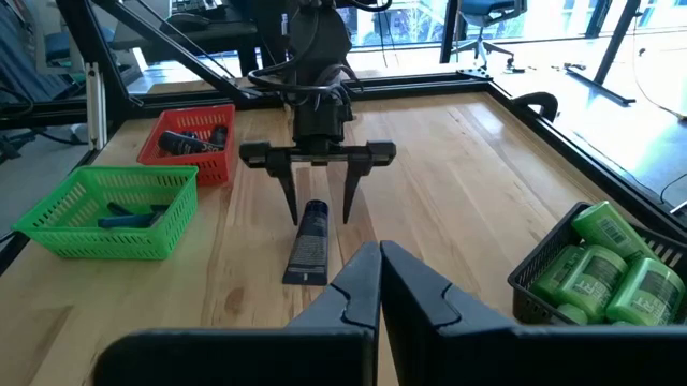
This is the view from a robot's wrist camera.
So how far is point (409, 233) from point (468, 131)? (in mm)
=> 280 millimetres.
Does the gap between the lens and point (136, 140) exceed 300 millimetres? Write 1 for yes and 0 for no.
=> 1
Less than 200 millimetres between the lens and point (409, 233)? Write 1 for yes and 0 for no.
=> 0
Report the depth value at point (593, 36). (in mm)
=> 3567 millimetres.
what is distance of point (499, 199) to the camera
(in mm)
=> 450 millimetres.
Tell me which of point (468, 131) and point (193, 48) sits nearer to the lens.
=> Point (468, 131).
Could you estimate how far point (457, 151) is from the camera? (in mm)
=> 544 millimetres.
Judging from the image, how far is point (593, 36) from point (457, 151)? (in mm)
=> 4131 millimetres.
